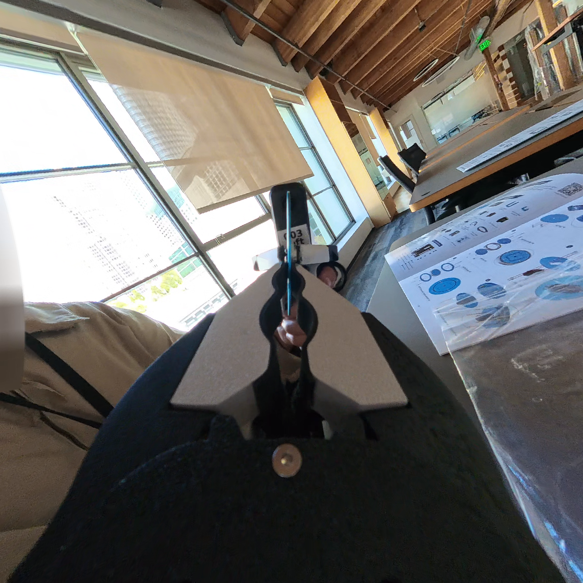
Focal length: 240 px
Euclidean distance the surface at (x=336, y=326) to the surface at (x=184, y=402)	0.05 m
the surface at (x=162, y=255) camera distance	1.85 m
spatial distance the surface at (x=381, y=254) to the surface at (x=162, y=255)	2.64 m
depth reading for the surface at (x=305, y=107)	4.40 m
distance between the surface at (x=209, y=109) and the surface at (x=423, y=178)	2.12 m
